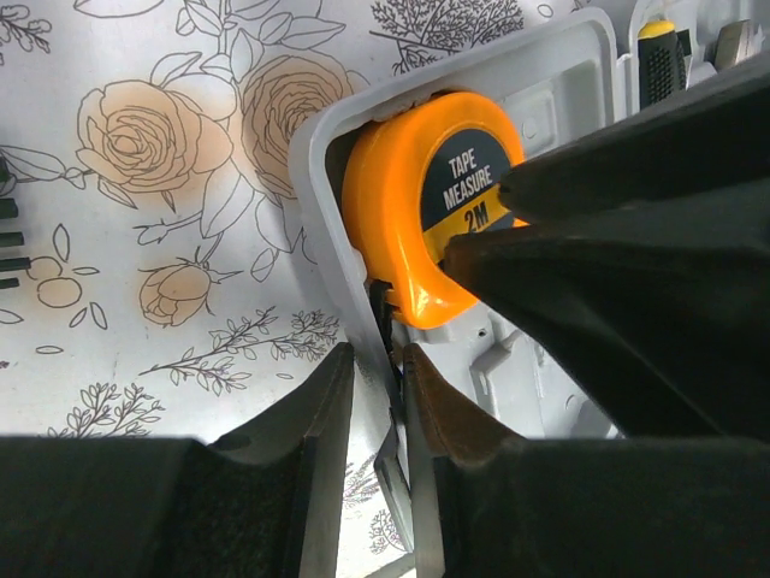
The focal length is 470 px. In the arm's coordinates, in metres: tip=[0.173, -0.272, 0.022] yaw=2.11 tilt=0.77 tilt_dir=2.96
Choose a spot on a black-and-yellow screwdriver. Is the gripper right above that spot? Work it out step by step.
Black-and-yellow screwdriver: at (656, 59)
Spot straight below the gripper: (353, 337)
Gap right in the image ≈ 0.109 m
Gap up in the image ≈ 0.092 m
Image right, in the arm's axes = (cos(yaw), sin(yaw)) = (cos(2.11), sin(2.11)) = (-0.513, 0.858)
Image up, in the arm's axes = (-sin(yaw), cos(yaw)) = (-0.858, -0.513)
Move = gap right * image right + gap up * image up = 0.109 * (-0.513, 0.858) + 0.092 * (-0.858, -0.513) = (-0.135, 0.046) m
Target = tip + move = (0.173, -0.272) + (-0.135, 0.046) = (0.038, -0.226) m
Length of the move = sqrt((-0.135)^2 + 0.046^2) = 0.143 m
Lined up (within 0.02 m)? 0.143 >= 0.02, so no
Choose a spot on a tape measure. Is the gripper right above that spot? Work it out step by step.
Tape measure: at (415, 199)
Spot straight below the gripper: (353, 337)
Gap right in the image ≈ -0.003 m
Gap up in the image ≈ 0.052 m
Image right, in the arm's axes = (cos(yaw), sin(yaw)) = (cos(2.11), sin(2.11)) = (-0.513, 0.858)
Image up, in the arm's axes = (-sin(yaw), cos(yaw)) = (-0.858, -0.513)
Move = gap right * image right + gap up * image up = -0.003 * (-0.513, 0.858) + 0.052 * (-0.858, -0.513) = (-0.043, -0.029) m
Target = tip + move = (0.173, -0.272) + (-0.043, -0.029) = (0.130, -0.301) m
Length of the move = sqrt((-0.043)^2 + (-0.029)^2) = 0.052 m
Lined up (within 0.02 m)? 0.052 >= 0.02, so no
